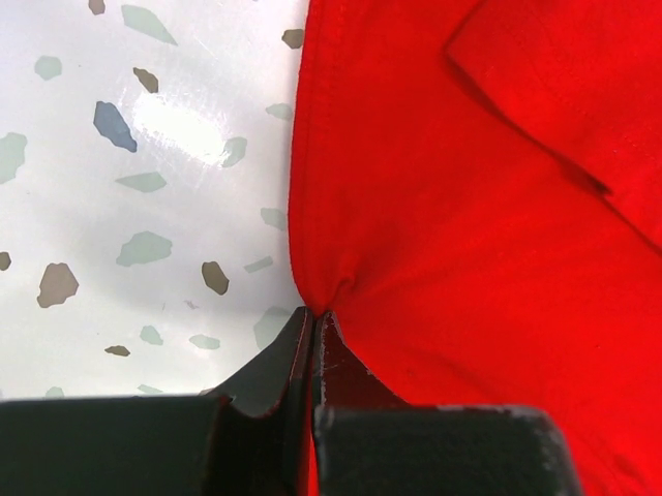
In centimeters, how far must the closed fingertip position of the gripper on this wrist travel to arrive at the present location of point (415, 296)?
3.8

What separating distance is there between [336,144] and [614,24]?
0.287 feet

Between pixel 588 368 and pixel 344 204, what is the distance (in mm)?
132

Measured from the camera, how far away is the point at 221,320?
0.153 metres

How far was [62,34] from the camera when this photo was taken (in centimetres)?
10.9

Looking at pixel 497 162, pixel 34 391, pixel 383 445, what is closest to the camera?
pixel 383 445

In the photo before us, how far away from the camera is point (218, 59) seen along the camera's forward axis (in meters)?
0.115

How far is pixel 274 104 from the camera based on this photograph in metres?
0.121

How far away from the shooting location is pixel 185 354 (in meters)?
0.158

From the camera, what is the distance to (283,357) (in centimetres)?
9.7

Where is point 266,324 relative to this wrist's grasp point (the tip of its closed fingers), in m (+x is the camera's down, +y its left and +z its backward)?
(0.004, 0.019, -0.007)

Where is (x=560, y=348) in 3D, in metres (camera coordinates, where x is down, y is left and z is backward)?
(0.041, -0.093, -0.168)

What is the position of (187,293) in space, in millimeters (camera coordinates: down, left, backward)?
(16, 55, -147)

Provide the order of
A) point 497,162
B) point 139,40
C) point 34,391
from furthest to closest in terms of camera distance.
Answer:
1. point 34,391
2. point 497,162
3. point 139,40

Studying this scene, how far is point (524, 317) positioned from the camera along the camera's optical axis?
6.28 inches

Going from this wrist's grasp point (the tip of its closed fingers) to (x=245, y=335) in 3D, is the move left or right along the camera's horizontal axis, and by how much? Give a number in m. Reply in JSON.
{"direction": "left", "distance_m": 0.028}

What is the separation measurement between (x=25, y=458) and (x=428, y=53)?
4.97 inches

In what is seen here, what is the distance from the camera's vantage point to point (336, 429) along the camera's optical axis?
3.2cm

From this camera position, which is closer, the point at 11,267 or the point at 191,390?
the point at 11,267

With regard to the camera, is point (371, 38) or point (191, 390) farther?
point (191, 390)

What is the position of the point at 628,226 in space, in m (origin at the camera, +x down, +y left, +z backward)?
(-0.009, -0.107, -0.146)

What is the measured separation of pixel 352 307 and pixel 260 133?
70 mm

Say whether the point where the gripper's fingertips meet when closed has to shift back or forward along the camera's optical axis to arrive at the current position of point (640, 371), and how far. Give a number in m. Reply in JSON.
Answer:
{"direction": "forward", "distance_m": 0.029}

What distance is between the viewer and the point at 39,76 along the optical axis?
0.113m

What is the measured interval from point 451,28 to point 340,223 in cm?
6.8

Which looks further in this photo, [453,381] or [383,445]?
[453,381]

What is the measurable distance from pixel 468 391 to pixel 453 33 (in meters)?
0.138
